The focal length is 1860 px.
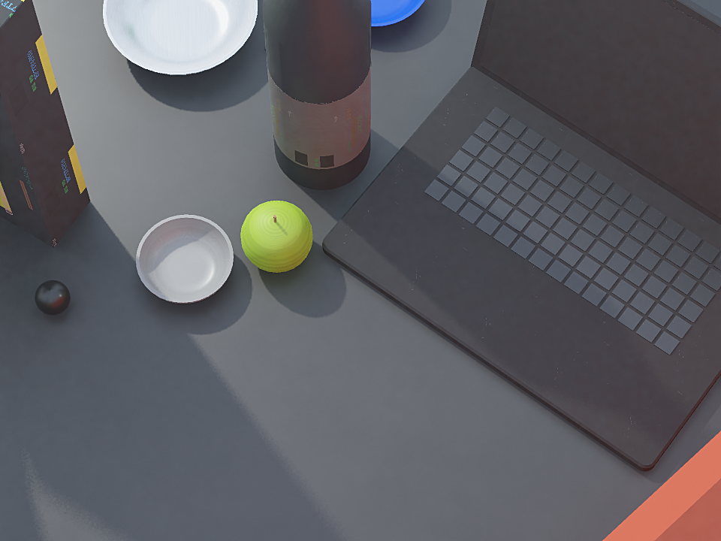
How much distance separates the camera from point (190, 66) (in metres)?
1.729

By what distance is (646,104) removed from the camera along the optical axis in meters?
1.614

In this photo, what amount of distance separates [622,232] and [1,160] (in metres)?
0.546

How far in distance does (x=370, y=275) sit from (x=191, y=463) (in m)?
0.228

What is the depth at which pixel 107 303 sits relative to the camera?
64.53 inches

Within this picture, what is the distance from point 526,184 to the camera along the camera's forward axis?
5.492 ft

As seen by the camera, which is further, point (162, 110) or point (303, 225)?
point (162, 110)

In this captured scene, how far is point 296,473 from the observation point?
157.1 cm

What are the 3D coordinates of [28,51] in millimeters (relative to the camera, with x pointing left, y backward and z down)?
(254, -1422, -168)

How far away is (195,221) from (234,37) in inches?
7.82

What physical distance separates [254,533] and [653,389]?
1.185 ft

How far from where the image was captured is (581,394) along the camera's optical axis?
5.213 ft

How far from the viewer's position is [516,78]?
169.9cm

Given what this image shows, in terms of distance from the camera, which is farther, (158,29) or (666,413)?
(158,29)

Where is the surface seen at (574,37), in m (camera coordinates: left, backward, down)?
(-0.186, -1.614, -0.202)

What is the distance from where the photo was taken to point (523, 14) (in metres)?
1.636
